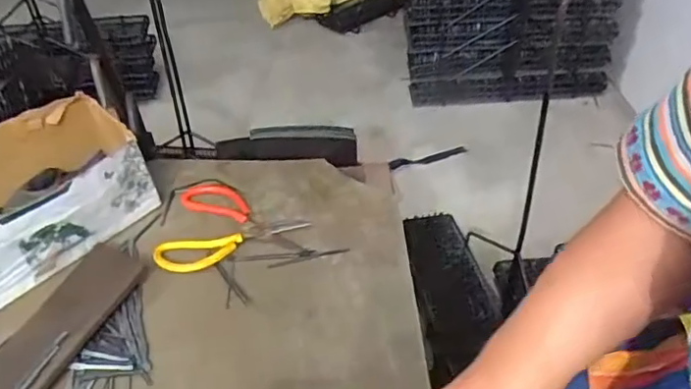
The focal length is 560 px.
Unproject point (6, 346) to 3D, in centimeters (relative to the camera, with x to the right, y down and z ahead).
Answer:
(-36.3, 16.3, 57.1)

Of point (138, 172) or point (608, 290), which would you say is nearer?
point (608, 290)

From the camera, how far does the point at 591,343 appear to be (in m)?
0.36

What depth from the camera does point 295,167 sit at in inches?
31.30

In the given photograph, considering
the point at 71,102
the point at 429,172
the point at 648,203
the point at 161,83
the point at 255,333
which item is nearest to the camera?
the point at 648,203

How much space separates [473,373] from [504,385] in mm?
22

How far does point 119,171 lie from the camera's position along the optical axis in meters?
0.65

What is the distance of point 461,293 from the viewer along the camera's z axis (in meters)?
1.17

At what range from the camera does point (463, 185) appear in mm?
1524

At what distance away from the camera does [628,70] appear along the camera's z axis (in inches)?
60.30

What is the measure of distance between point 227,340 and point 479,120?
132.1cm

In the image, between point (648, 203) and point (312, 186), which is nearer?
point (648, 203)

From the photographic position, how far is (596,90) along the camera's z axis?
1.73 metres

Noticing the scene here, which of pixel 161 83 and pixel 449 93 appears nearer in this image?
pixel 449 93

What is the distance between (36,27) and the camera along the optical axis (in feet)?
6.79

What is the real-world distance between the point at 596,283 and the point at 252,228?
41.6cm

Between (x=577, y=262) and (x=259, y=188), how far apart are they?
0.46 m

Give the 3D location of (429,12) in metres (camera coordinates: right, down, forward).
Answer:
(0.236, -0.518, 1.608)

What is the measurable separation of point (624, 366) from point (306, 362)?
0.28 metres

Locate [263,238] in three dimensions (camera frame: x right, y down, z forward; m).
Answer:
(-0.101, 0.053, 0.675)

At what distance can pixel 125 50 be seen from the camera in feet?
6.96

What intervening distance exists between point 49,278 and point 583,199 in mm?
1294

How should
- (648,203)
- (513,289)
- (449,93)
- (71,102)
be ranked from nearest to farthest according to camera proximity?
(648,203) < (71,102) < (513,289) < (449,93)
